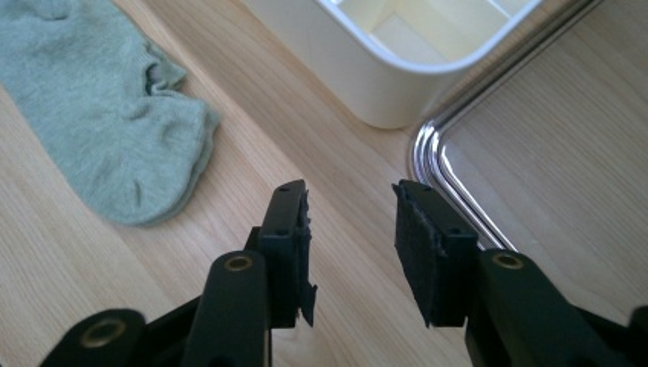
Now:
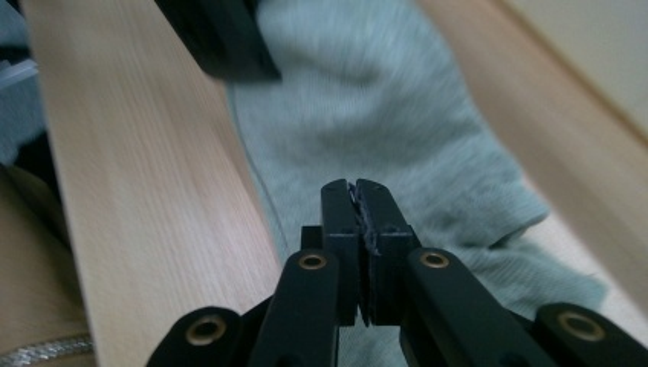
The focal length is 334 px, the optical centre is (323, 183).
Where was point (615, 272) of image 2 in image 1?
[250, 111]
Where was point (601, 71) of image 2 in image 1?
out of view
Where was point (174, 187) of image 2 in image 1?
out of view
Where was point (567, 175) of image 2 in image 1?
[225, 57]
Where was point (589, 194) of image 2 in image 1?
[237, 67]
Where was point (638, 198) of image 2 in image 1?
[265, 63]
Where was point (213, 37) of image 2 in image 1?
moved
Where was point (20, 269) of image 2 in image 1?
out of view
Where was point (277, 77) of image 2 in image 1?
moved
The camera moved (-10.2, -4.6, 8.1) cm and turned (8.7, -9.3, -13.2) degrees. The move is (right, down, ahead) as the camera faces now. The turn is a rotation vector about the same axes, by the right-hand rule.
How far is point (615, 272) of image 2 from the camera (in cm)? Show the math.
Match in image 1: (250, 111)
Lens distortion: small
Without the rotation = (250, 111) rotated by (-8.7, 9.3, 13.2) degrees = (318, 155)
Parallax in x = 318 - 615 = -297 px
Pixels from centre = 318 - 323 = -5 px
Depth = (focal length * move right - pixels from centre * move ahead) / parallax = (334 * (-10.2) - (-5) * 8.1) / (-297) = (-3406.8 - (-40.5)) / (-297) = -3366.3 / (-297) = 11.3 cm
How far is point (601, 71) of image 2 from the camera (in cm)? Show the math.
Match in image 1: out of view, so can't triangulate
Estimated depth: about 12.3 cm
